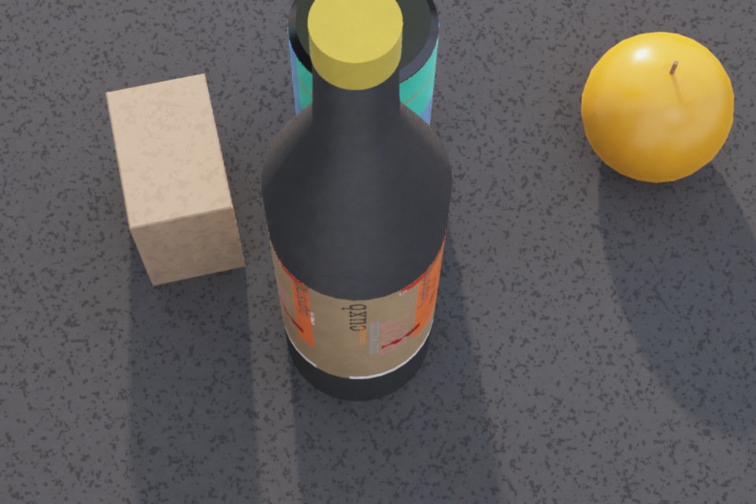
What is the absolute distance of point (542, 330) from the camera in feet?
2.28

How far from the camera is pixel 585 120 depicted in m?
0.70

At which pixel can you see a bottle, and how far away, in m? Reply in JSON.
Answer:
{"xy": [357, 210], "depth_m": 0.486}

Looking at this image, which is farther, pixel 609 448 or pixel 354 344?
pixel 609 448

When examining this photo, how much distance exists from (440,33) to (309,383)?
0.734 feet

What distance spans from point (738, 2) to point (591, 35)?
91 mm

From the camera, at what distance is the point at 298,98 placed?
677 mm

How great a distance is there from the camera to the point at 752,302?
70.2 cm

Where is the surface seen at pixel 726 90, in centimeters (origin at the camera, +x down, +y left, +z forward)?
(-8.4, -18.1, 68.1)

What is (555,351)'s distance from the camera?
2.264 feet

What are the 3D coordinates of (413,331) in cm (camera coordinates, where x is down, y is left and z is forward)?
(3.7, -1.7, 60.8)

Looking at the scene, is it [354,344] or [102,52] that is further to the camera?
[102,52]

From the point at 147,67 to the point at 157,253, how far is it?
14.0 centimetres

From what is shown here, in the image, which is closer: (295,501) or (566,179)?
(295,501)

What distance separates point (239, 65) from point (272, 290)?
14.0 cm

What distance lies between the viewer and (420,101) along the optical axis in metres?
0.67

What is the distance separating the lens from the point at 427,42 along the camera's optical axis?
0.63 m

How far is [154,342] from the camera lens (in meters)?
0.69
